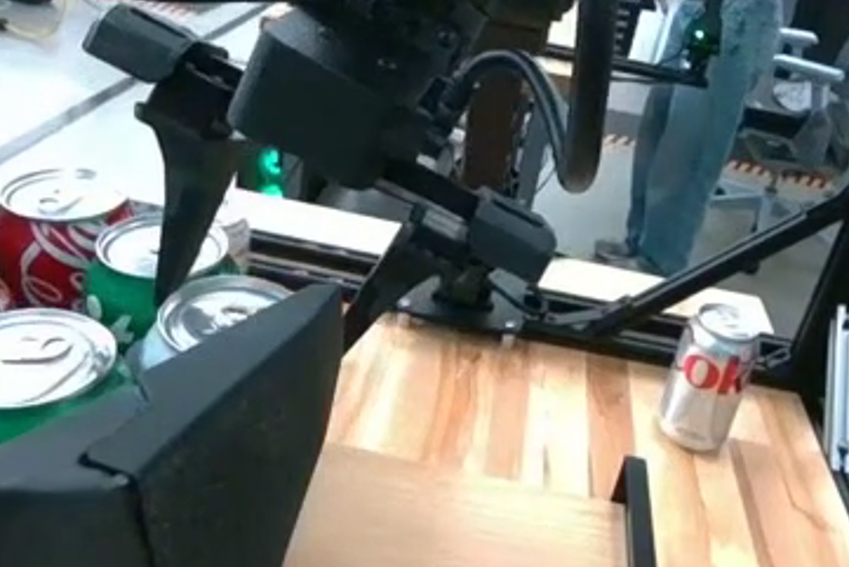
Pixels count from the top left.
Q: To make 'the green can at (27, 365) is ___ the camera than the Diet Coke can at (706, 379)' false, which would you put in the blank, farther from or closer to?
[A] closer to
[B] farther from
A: [B] farther from
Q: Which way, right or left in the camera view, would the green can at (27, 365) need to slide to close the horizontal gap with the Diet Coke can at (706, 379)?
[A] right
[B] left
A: [A] right
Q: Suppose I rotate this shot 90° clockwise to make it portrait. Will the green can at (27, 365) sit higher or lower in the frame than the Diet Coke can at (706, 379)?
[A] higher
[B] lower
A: [A] higher
